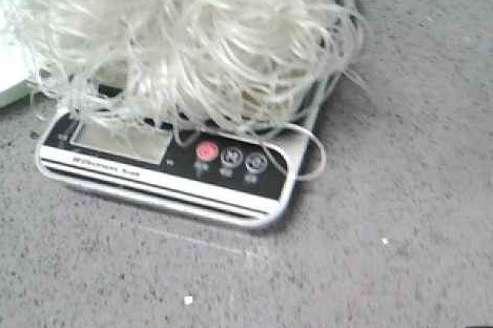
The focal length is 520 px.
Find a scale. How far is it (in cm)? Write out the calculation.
Pixel: (220, 177)
Endpoints: (36, 157), (296, 182)
Apparent span = √((296 - 36)² + (182 - 157)²) = 261 px
Real span ≈ 14.7 cm
Depth = focal length · real span / apparent span = 520 · 14.7 / 261 = 29.3 cm
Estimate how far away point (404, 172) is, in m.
0.316
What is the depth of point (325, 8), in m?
0.266
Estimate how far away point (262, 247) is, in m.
0.293
